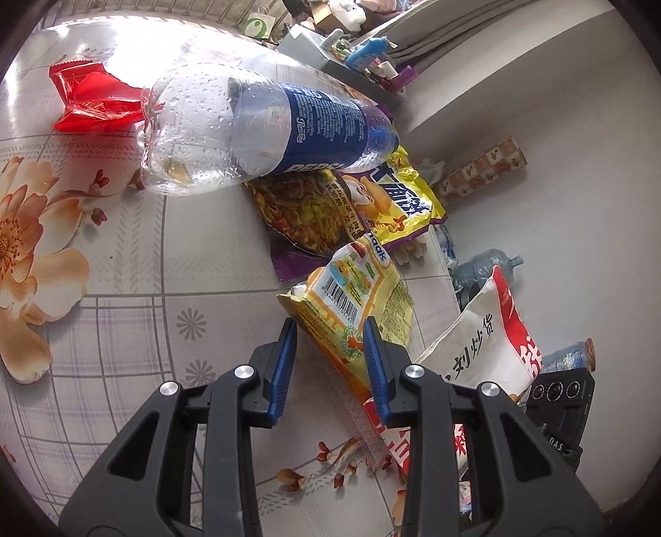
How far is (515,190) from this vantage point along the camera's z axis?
1285 millimetres

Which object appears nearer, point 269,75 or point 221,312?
point 221,312

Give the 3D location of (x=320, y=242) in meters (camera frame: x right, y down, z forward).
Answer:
(-0.008, -0.013, 0.164)

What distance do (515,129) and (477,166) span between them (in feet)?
1.553

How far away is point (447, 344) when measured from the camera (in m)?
0.150

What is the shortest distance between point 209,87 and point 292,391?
0.500ft

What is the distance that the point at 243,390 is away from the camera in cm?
7.0

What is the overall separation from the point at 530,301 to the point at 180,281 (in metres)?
1.807

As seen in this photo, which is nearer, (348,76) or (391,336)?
(391,336)

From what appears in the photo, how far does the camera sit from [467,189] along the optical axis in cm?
141.3

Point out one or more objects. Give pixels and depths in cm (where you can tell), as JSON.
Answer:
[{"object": "yellow snack wrapper", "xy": [355, 297], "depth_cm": 13.1}, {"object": "empty Pepsi bottle", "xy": [256, 128], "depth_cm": 10.2}, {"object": "cluttered shelf", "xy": [355, 54], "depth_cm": 71.7}, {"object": "red wrapper", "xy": [90, 103]}, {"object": "floral tablecloth", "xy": [123, 289], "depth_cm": 8.6}, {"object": "purple-and-yellow noodle packet", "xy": [350, 206], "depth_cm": 20.8}]

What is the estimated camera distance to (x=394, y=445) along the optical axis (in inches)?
4.67

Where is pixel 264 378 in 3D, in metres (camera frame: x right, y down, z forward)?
(-0.023, 0.039, 0.077)

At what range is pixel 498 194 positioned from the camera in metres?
1.377

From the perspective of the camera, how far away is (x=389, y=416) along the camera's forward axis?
65mm

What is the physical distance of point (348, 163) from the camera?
18.1 cm

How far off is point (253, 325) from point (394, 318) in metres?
0.085
